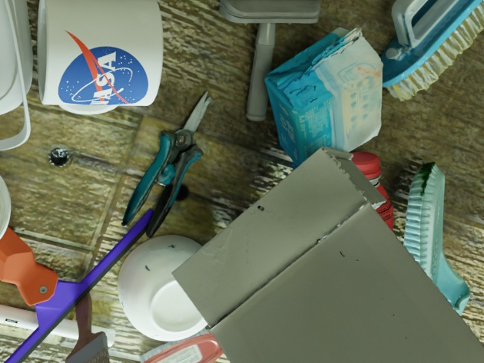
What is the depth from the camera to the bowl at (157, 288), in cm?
69.4
